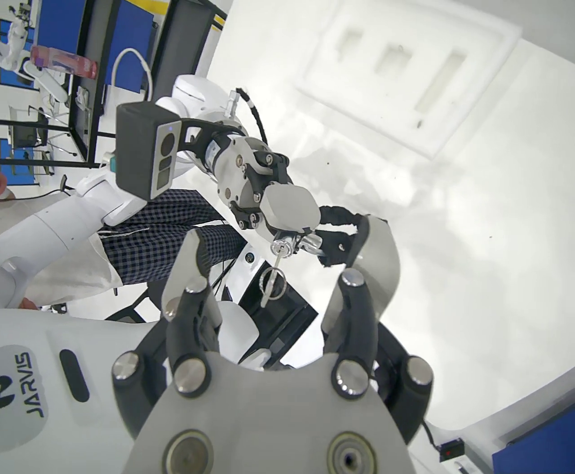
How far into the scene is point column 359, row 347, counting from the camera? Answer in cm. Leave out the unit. 6.4
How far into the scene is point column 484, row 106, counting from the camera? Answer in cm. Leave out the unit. 30.7
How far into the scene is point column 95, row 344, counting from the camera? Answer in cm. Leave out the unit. 27.5
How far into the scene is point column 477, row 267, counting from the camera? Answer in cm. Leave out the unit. 33.7
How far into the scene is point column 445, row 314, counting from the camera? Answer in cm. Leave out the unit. 36.9
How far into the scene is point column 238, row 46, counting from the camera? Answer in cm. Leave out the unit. 53.8
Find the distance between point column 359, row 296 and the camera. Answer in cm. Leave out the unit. 8.2
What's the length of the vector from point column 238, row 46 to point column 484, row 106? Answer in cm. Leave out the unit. 56.3
